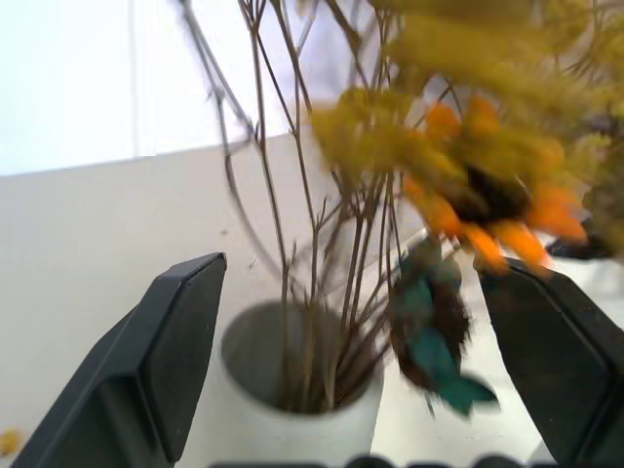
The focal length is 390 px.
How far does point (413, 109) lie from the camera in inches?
3.26

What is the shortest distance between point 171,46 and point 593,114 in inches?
22.28

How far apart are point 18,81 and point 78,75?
0.064 m

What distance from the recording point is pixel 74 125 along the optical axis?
483mm

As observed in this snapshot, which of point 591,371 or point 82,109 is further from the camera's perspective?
point 82,109

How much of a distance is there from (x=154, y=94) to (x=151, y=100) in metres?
0.011

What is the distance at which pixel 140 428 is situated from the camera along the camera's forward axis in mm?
63

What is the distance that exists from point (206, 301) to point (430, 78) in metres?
0.069

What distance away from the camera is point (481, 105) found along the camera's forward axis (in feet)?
0.258

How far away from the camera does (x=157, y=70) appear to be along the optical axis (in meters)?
0.532

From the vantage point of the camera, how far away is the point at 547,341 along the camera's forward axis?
0.074 m

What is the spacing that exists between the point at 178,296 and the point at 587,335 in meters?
0.073

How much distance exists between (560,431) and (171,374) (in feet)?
0.240

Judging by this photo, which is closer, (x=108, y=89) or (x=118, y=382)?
(x=118, y=382)

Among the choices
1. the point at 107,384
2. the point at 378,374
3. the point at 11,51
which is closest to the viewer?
the point at 107,384

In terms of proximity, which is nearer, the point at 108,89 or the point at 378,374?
the point at 378,374

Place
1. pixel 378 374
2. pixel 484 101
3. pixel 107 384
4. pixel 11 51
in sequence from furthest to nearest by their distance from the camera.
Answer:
pixel 11 51 > pixel 378 374 > pixel 484 101 > pixel 107 384

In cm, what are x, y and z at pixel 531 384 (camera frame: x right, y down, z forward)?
(4.6, 3.1, 8.0)

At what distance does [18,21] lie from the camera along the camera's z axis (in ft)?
1.309

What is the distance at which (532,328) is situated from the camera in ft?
0.259

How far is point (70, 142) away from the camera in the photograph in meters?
0.489

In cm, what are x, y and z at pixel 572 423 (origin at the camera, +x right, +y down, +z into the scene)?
(4.7, 3.4, 6.8)

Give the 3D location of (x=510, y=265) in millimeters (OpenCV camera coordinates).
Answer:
(44, 7, 85)
